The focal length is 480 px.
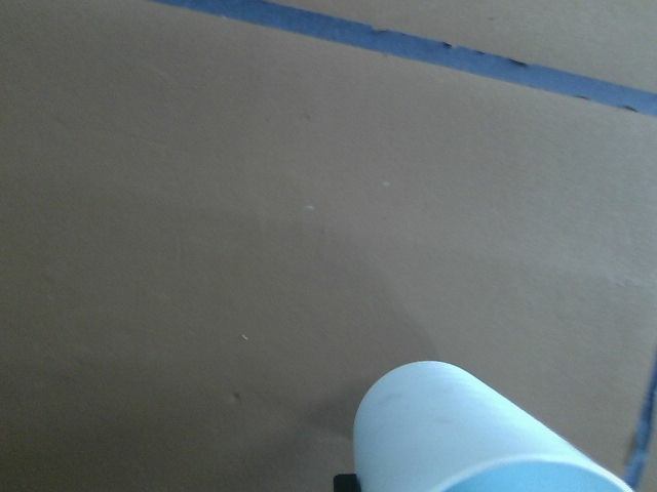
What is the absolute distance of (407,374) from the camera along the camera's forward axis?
0.190m

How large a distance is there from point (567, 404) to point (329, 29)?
7.96 inches

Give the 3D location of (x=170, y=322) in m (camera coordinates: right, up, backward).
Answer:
(-0.066, -0.031, -0.201)

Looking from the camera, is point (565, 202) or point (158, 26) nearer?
point (158, 26)

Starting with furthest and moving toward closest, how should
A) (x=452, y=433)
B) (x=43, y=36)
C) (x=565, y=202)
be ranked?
(x=565, y=202) > (x=43, y=36) > (x=452, y=433)

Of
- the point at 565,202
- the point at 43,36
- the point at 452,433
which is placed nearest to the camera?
the point at 452,433

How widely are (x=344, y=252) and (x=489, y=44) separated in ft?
0.361

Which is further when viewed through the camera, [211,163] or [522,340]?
[522,340]

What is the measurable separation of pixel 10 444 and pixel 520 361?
0.735ft

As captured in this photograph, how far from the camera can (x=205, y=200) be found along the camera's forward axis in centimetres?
19.8

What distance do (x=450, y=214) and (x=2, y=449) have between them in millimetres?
213

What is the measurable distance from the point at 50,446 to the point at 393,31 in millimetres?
226

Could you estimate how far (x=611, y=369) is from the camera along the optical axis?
0.746 feet

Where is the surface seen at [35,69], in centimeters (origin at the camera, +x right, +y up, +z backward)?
(-11.5, 7.1, -18.6)

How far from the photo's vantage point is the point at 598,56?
0.213m

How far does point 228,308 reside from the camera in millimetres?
203

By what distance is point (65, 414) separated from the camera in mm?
198

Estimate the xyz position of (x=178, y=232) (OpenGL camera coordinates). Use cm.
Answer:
(-6.2, 0.7, -19.8)

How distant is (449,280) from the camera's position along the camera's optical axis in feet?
0.701

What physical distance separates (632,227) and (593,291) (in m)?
0.035

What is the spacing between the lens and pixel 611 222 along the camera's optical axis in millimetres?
221

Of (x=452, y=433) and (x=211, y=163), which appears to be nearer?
(x=452, y=433)

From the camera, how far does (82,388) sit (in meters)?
0.198
